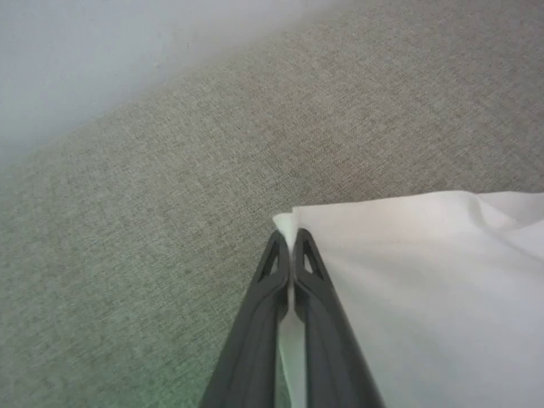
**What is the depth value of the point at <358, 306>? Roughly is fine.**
10 cm

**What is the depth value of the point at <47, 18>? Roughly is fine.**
20 cm

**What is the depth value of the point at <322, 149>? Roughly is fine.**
14 cm

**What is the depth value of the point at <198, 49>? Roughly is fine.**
27 cm

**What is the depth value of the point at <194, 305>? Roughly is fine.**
11 cm

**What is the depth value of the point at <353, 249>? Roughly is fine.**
11 cm

